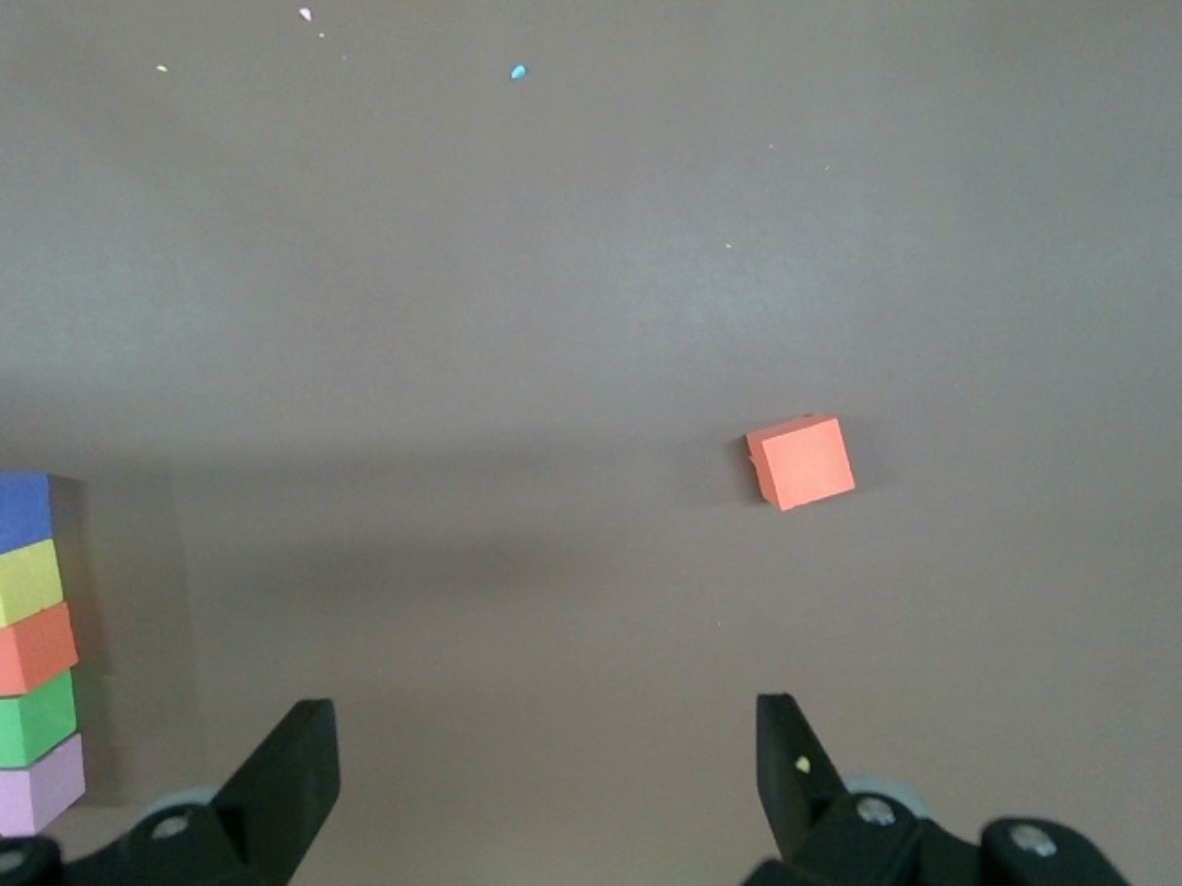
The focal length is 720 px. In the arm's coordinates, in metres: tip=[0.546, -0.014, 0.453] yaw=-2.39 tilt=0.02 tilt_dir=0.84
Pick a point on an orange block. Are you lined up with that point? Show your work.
Orange block: pixel (802, 462)
Spot straight below the gripper: (590, 452)
Gap right in the picture ≈ 0.168 m
Gap up in the picture ≈ -0.002 m
Picture right, in the arm's axes = (cos(yaw), sin(yaw)) = (cos(-2.39), sin(-2.39)) = (-0.731, -0.683)
Picture up, in the arm's axes = (-sin(yaw), cos(yaw)) = (0.683, -0.731)
Move = gap right × picture right + gap up × picture up = 0.168 × (-0.731, -0.683) + (-0.002) × (0.683, -0.731) = (-0.124, -0.113) m
New position = tip + move = (0.546, -0.014) + (-0.124, -0.113) = (0.422, -0.127) m
Length of the move = √((-0.124)² + (-0.113)²) = 0.168 m
Lined up (within 0.02 m)? 0.168 ≥ 0.02, so no
